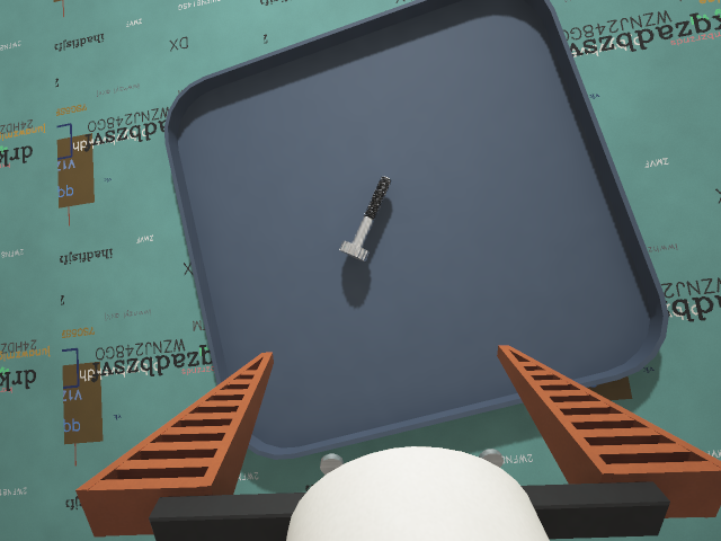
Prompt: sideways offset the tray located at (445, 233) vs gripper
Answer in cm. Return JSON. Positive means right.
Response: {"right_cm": 4.8}

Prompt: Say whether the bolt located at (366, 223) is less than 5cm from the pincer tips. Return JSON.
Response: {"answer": false}

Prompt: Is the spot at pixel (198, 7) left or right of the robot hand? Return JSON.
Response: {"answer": "left"}

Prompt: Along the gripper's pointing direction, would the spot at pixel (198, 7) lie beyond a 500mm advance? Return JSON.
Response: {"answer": false}

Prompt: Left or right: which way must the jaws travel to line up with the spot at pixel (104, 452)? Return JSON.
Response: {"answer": "left"}

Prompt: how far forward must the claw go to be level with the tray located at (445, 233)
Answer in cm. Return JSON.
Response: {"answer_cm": 10.5}

